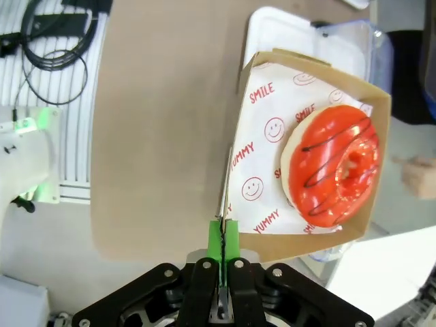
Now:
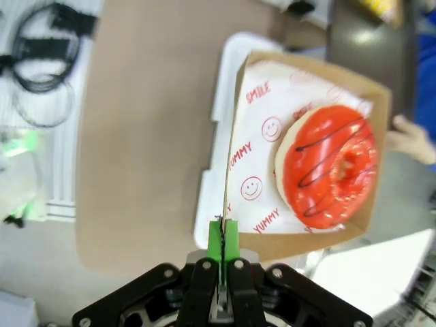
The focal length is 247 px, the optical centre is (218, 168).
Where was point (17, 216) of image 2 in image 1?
[27, 199]
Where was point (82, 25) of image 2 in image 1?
[100, 1]
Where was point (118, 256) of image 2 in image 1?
[134, 240]
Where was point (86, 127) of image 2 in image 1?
[102, 100]
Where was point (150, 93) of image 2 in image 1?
[172, 63]
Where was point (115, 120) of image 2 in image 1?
[134, 92]
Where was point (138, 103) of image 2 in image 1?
[159, 74]
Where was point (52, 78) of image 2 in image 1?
[64, 53]
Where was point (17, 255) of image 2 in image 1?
[29, 242]
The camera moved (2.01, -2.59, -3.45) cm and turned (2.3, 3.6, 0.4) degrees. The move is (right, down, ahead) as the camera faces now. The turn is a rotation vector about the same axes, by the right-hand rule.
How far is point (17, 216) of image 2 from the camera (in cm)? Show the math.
Same point in image 1: (27, 199)
Lens distortion: too large to triangulate
Depth ~ 47.6 cm
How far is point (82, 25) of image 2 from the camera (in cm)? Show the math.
Same point in image 1: (100, 1)
Lens distortion: too large to triangulate
Depth ~ 45.8 cm
